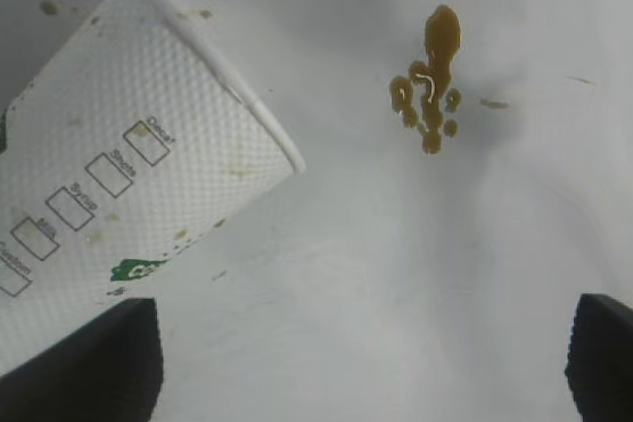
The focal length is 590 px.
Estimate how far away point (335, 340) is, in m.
0.30
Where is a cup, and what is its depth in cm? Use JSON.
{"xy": [125, 157], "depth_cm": 16.6}
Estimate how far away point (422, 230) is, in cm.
30.7
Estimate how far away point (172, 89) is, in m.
0.17
